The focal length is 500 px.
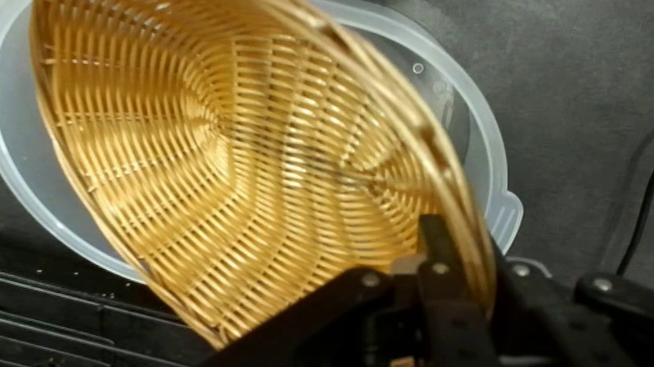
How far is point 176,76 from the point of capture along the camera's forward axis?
8.80 inches

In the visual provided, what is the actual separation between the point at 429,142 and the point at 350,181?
0.307ft

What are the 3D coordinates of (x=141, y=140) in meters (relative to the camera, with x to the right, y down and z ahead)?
(-0.081, -0.019, 0.227)

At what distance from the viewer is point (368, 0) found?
27.0 cm

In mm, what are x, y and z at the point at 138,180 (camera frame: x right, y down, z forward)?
(-82, -1, 226)

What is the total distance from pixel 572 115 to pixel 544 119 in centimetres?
1.6

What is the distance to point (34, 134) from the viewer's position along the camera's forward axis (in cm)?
28.3

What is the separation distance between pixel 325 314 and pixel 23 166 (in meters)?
0.24

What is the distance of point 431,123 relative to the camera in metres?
0.12

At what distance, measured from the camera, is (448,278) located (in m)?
0.12

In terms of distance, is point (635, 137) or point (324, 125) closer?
point (324, 125)

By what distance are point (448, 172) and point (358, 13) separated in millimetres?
116

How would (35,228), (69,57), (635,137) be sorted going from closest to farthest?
(69,57)
(635,137)
(35,228)

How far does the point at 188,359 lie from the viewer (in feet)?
1.29

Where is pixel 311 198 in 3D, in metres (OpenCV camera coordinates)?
(-0.007, 0.007, 0.226)

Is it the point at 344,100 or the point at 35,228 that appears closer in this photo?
the point at 344,100

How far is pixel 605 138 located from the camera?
278mm

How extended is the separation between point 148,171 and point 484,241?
0.519 ft

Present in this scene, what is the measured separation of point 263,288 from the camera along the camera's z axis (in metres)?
0.23

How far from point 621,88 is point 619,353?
0.738ft

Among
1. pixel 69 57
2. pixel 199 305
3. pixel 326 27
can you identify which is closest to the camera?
pixel 326 27

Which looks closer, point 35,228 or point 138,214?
point 138,214

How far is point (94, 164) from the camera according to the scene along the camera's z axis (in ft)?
0.71
